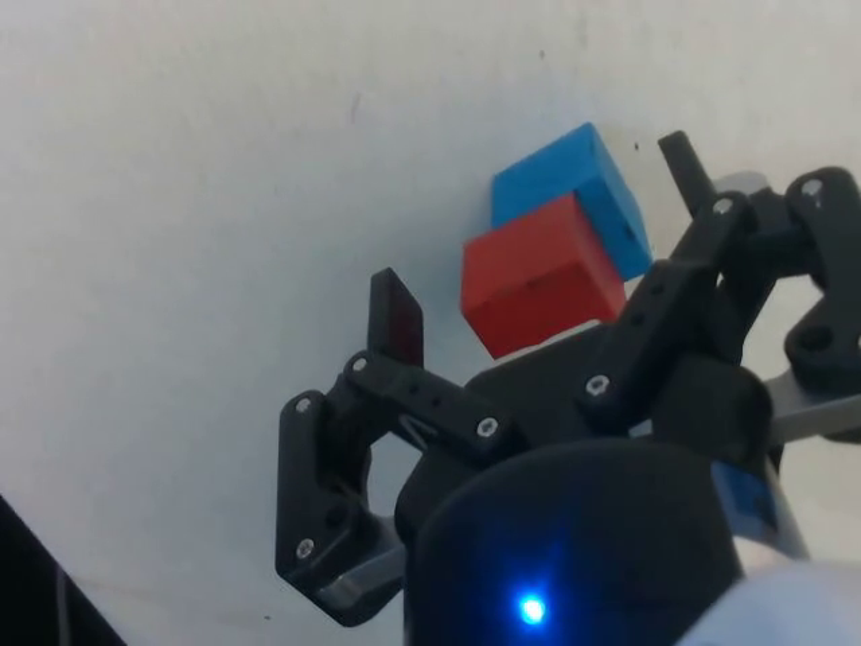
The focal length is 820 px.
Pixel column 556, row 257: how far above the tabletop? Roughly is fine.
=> approximately 9 cm
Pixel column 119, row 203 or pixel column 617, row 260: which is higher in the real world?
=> pixel column 617, row 260
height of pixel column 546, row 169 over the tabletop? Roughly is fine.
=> approximately 2 cm
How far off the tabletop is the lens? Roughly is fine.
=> approximately 34 cm
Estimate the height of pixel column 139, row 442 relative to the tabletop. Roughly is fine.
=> approximately 0 cm
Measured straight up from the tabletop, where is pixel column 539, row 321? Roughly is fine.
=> approximately 10 cm
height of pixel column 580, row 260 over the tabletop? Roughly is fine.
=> approximately 10 cm
